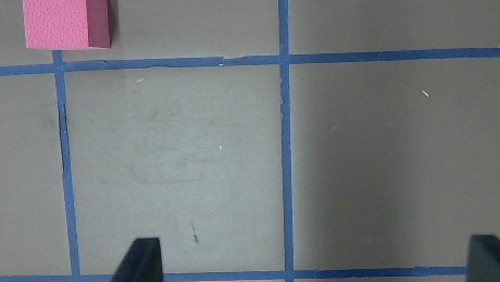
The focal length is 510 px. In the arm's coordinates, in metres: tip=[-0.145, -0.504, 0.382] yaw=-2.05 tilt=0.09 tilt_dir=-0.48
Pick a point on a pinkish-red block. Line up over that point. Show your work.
Pinkish-red block: pixel (66, 16)
Spot straight below the gripper: (297, 114)
Error right in the picture ~ -0.213 m
Error up in the picture ~ 0.099 m
Picture right, in the arm's axes = (cos(yaw), sin(yaw)) = (cos(-2.05), sin(-2.05)) = (-0.461, -0.887)
Picture up, in the arm's axes = (-sin(yaw), cos(yaw)) = (0.887, -0.461)
Move = error right * picture right + error up * picture up = -0.213 * (-0.461, -0.887) + 0.099 * (0.887, -0.461) = (0.186, 0.143) m
Goal = tip + move = (-0.145, -0.504) + (0.186, 0.143) = (0.041, -0.361) m
Distance to move = sqrt(0.186**2 + 0.143**2) = 0.235 m
Lined up already (within 0.02 m)? 0.235 >= 0.02, so no
